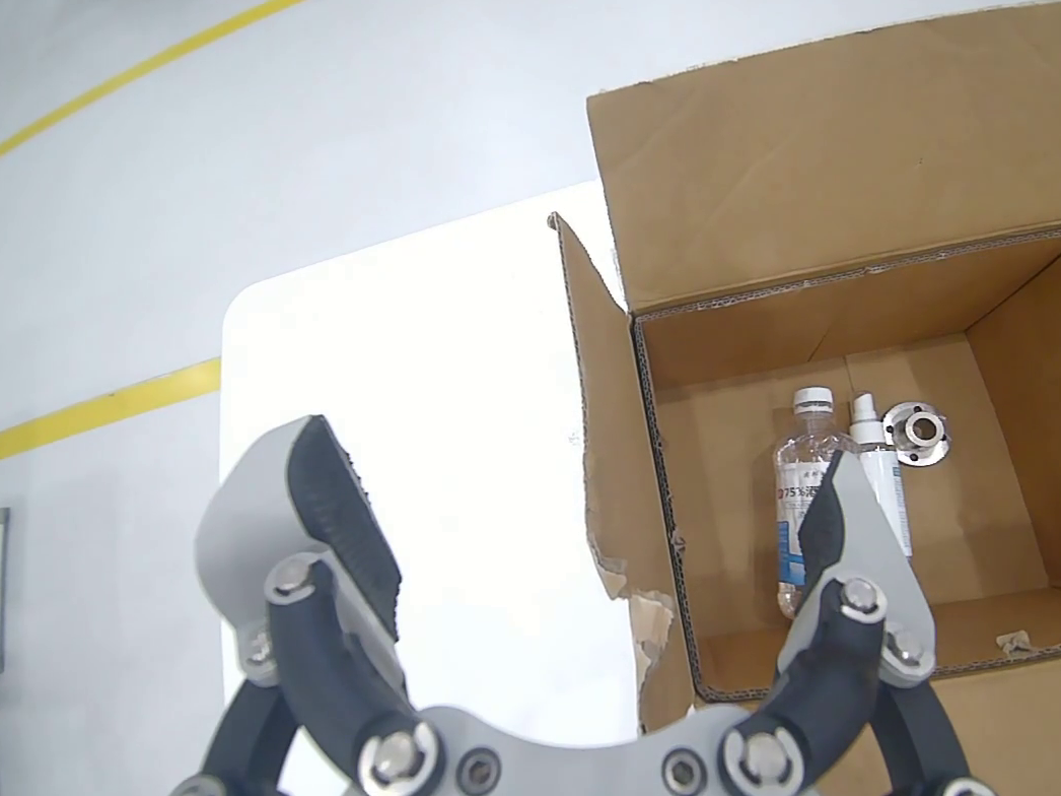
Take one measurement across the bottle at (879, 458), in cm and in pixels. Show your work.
Actual size ≈ 12.6 cm
Edges: (856, 397), (911, 544)
Size in the image = sqrt((911 - 856)^2 + (544 - 397)^2) = 157 px
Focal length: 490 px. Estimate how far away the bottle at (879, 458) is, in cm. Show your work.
Distance = focal length * actual size / size in the image = 490 * 12.6 / 157 = 39.3 cm
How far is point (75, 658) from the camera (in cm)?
118.0
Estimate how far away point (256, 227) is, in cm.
139.4
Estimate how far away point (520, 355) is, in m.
0.497
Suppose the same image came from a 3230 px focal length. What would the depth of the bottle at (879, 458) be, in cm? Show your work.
Distance = focal length * actual size / size in the image = 3230 * 12.6 / 157 = 259.2 cm
